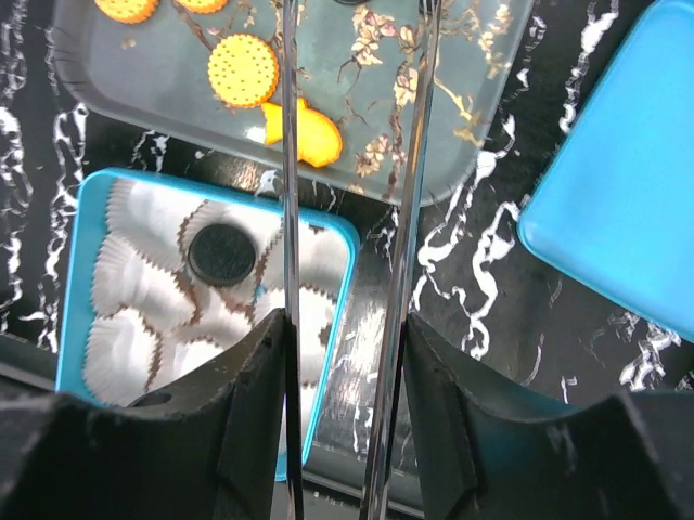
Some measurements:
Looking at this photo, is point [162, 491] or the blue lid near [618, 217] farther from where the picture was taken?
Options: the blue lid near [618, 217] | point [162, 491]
the blue lid near [618, 217]
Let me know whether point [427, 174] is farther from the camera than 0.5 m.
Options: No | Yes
No
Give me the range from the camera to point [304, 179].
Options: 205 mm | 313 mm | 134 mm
313 mm
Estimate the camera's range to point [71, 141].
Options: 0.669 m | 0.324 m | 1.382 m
0.324 m
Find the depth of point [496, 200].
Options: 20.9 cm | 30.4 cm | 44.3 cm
30.4 cm
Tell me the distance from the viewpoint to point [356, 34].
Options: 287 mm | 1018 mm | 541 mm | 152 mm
287 mm
